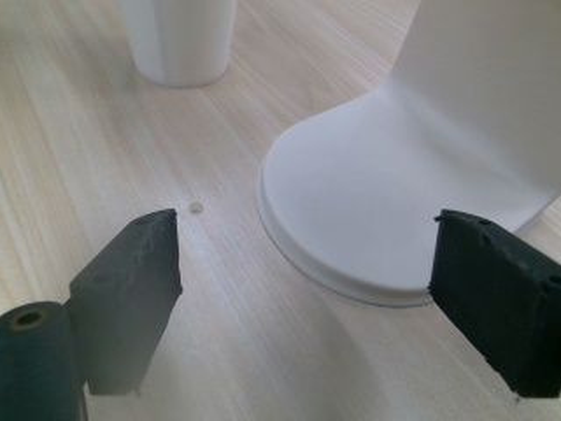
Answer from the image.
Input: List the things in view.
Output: Two dark gripper fingers, a white object with a rounded base and an upright part, and the lower part of a white cup-like object are in view on a light wood-grain surface.
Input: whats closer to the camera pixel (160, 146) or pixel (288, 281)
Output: Pretty sure it's pixel (288, 281).
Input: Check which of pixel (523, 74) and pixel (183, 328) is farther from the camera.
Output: Pixel (523, 74), I'd say.
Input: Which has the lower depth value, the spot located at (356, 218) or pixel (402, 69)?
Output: The spot located at (356, 218) is in front.
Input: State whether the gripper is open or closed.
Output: The gripper is open, with a wide gap between its two fingers.
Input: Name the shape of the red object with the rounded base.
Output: It's white, not red, with a curved upright part.
